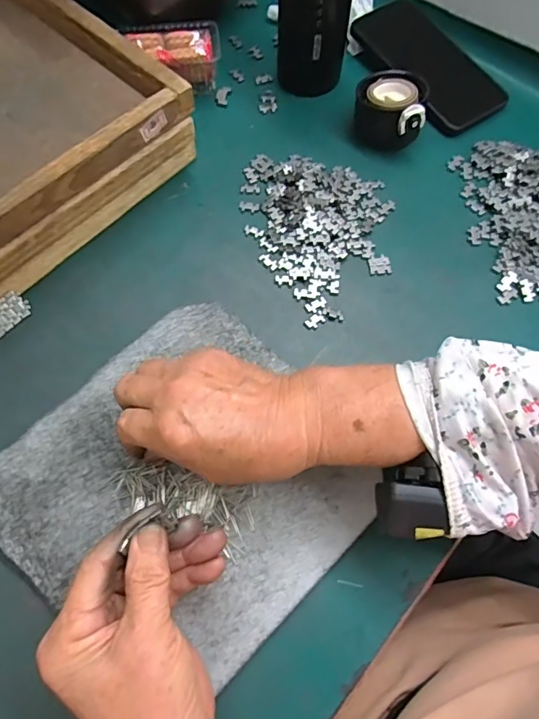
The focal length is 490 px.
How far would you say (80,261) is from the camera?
0.403m

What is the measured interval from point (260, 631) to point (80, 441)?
172mm

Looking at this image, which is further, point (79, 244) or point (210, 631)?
point (79, 244)

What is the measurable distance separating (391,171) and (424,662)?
389mm

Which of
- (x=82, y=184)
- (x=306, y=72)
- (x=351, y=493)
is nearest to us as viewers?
(x=351, y=493)

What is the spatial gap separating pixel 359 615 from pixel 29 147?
417mm

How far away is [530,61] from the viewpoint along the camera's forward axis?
471 millimetres

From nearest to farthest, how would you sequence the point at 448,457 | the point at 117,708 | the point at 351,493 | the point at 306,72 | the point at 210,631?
the point at 117,708 < the point at 448,457 < the point at 210,631 < the point at 351,493 < the point at 306,72

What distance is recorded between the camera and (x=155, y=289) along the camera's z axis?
1.305ft

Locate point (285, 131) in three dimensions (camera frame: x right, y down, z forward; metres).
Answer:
(0.016, -0.221, 0.471)

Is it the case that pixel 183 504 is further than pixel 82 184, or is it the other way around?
pixel 82 184

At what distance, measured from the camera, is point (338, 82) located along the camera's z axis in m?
0.494

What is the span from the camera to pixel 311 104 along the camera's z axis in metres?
0.484

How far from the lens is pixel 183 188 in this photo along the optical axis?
43.9cm

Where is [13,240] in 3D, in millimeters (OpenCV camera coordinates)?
(-183, -85, 347)

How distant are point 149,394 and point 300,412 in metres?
0.090

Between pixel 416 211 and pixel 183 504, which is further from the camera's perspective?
pixel 416 211

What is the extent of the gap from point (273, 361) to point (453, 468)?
15.2cm

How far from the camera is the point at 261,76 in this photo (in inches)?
19.49

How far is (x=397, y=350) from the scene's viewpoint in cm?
38.0

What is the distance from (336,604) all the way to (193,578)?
0.093 meters

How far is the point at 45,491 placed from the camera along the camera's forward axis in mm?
323

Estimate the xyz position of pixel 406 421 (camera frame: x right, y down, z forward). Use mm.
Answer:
(75, 33, 264)
